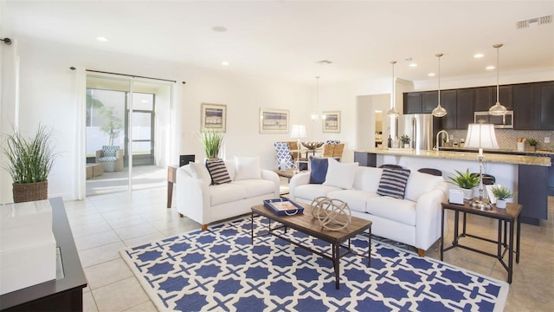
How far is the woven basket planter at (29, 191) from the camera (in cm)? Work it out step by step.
Endpoints: (12, 193), (47, 190)
Real span ≈ 27.2 cm
Apparent span = sqrt((47 - 12)^2 + (193 - 190)^2) = 35 px
Focal length ≈ 290 px
Depth = focal length * real span / apparent span = 290 * 27.2 / 35 = 225.4 cm
